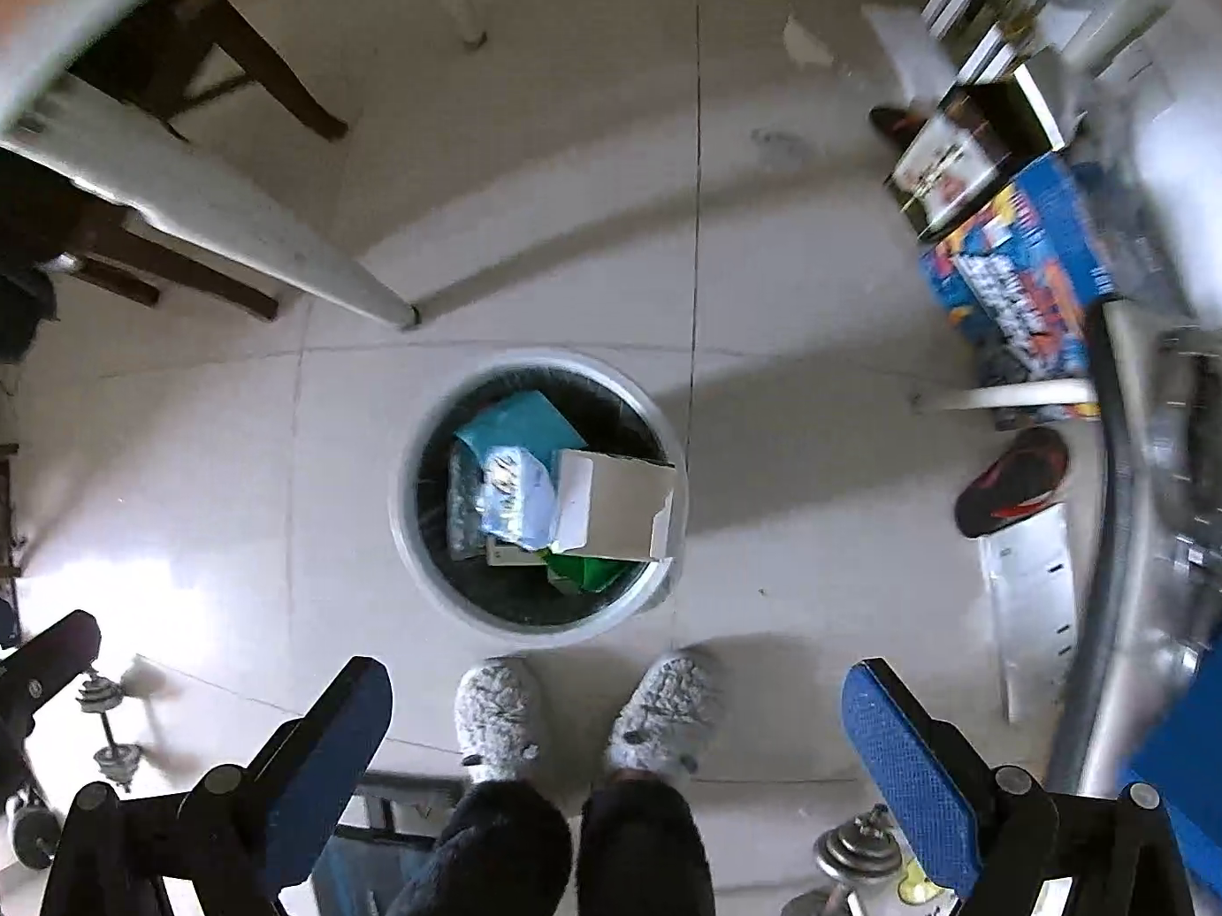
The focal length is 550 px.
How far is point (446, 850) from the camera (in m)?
0.463
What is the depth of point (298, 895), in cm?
76.6
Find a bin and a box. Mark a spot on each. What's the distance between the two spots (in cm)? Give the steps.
Bin: pixel (422, 566), depth ≈ 45.0 cm
Box: pixel (616, 504), depth ≈ 39.4 cm
Offset across the image ≈ 17.7 cm
Depth offset = 45.0 - 39.4 = 5.6 cm
Total distance = √(offset across the image² + depth offset²) = √(17.7² + 5.6²) = 18.6 cm
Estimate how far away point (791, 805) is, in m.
0.701
